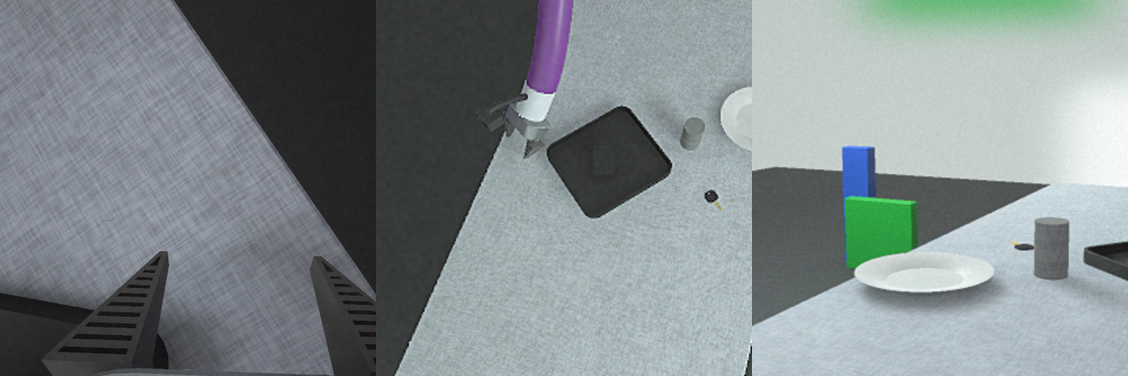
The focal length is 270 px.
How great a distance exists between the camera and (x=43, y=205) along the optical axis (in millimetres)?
173

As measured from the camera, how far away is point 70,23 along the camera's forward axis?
0.173 m

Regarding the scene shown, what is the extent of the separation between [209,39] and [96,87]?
75.7 cm

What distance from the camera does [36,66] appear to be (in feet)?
0.584

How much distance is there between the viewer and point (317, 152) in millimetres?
716

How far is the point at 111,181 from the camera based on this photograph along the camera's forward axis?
6.39 inches

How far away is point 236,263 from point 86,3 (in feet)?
0.579

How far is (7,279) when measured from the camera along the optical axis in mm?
178

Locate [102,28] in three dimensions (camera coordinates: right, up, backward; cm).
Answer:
(-5.0, 9.4, -16.7)

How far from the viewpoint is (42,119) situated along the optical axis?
0.176 metres

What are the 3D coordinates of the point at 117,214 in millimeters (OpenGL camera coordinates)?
(-40, -16, -161)

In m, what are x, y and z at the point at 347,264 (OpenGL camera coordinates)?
(0.081, -0.038, -0.127)

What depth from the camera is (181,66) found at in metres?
0.153

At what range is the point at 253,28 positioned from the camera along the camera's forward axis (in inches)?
30.44

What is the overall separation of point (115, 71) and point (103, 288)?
0.415ft

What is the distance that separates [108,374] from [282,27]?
0.902 meters

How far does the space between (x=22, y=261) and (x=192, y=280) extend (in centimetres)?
10.7
